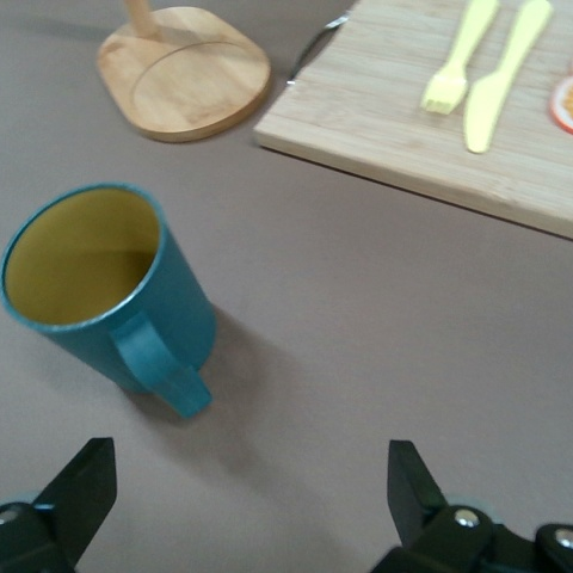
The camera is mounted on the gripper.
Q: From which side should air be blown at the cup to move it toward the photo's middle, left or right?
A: Left
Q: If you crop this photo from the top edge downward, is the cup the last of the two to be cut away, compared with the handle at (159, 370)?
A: No
